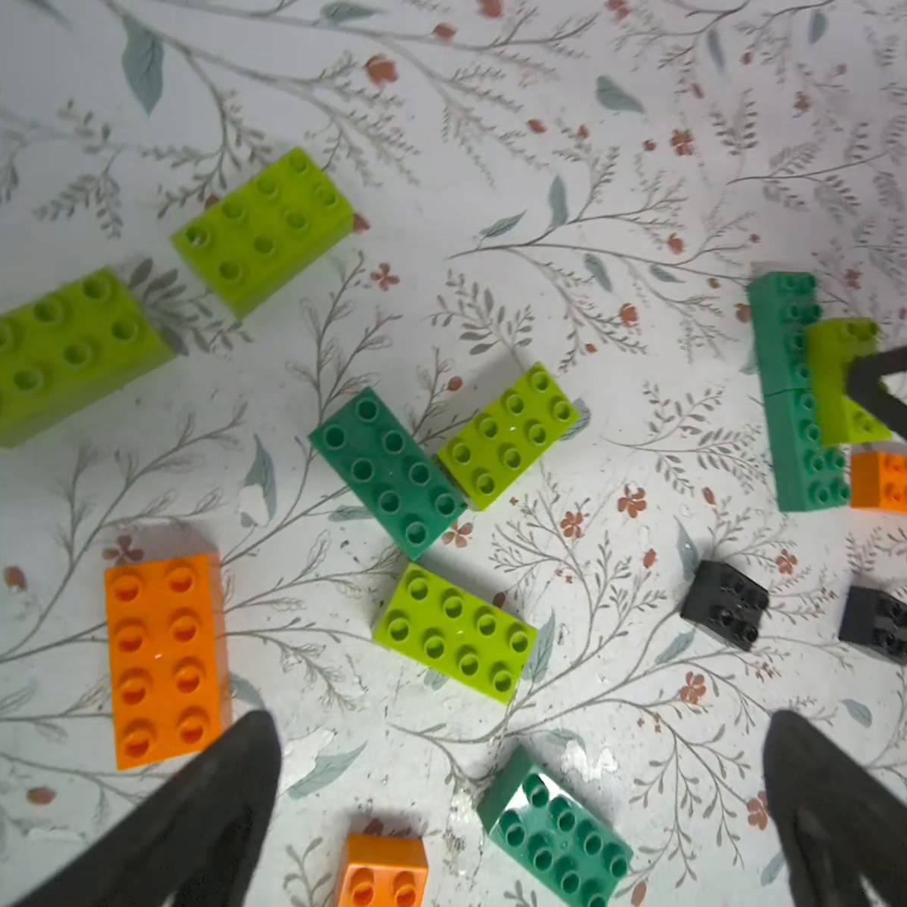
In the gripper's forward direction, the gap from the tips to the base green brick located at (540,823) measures 61 millimeters.
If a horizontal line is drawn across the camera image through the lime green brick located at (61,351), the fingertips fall below it.
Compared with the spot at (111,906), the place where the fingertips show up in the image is higher.
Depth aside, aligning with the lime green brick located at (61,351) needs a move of 161 millimeters to the left and 37 millimeters up.
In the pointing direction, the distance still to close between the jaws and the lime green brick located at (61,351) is 108 millimeters.
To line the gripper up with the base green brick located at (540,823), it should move 6 millimeters to the right and 140 millimeters down.
